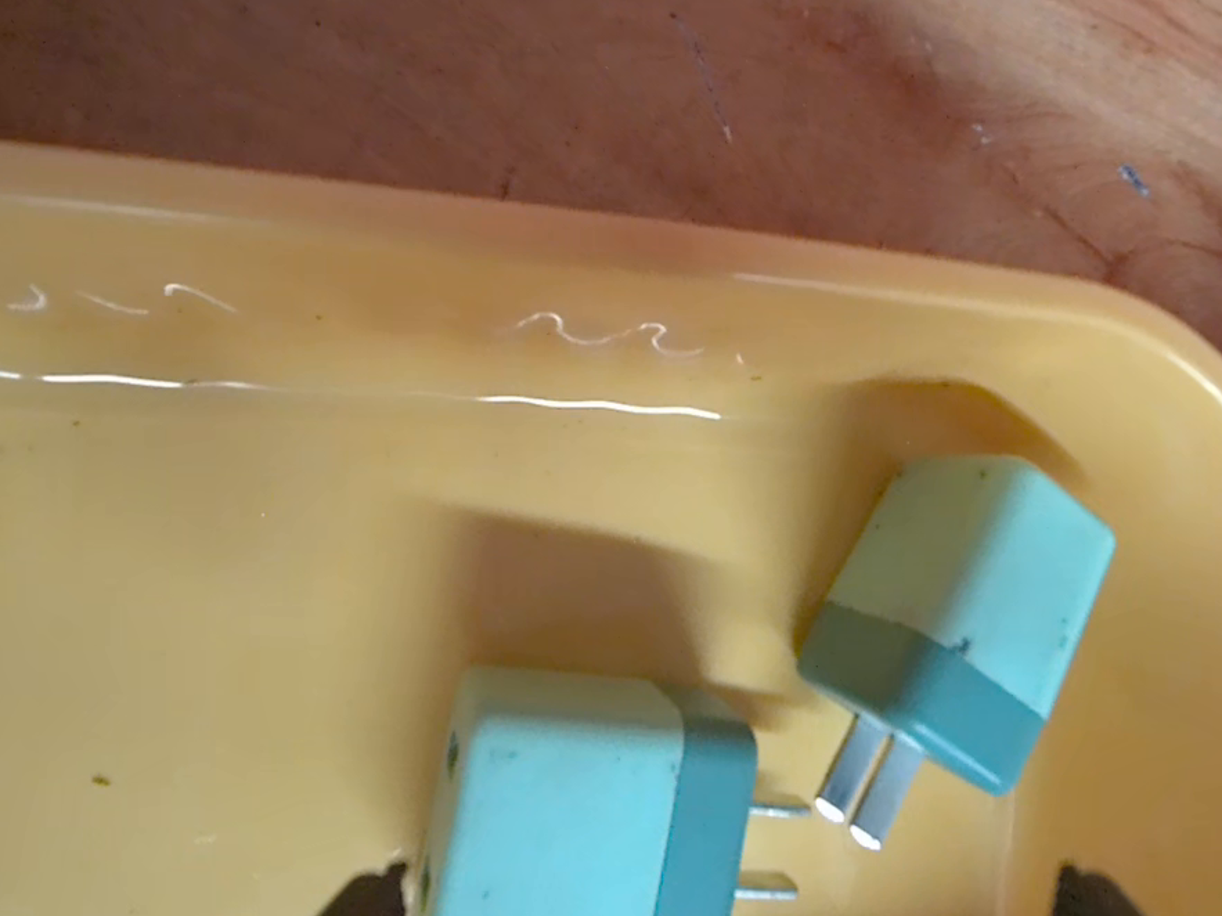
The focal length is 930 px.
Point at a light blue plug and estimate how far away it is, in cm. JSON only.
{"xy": [956, 605], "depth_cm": 14.3}
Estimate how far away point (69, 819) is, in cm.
13.8
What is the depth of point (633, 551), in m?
0.167
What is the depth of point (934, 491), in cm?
16.3
